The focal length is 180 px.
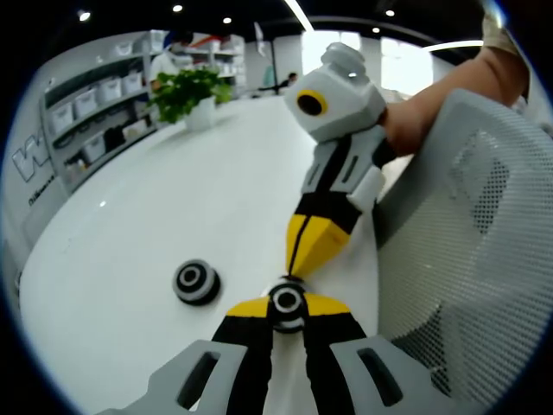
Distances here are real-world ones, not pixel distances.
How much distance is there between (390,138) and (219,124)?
0.706 m

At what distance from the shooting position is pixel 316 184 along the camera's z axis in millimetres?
156

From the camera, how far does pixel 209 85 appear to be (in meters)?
0.519

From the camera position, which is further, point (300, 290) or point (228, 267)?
point (228, 267)

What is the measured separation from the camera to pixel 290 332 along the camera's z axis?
0.379 feet

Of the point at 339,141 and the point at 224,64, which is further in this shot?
the point at 224,64

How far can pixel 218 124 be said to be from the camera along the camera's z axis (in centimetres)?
68.0

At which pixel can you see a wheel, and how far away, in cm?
(287,301), 12.6 cm

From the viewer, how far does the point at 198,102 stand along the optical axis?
0.564 meters

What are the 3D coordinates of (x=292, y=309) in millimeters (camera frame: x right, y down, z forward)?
(7, 68, 117)

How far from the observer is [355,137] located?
13.7cm

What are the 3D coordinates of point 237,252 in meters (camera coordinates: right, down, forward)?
(-0.047, 0.041, 0.182)

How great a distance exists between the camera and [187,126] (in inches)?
25.41

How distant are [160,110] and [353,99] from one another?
0.760m

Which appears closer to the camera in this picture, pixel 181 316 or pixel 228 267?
pixel 181 316

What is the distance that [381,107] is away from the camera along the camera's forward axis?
12.4 centimetres

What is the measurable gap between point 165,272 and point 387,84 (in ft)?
18.042
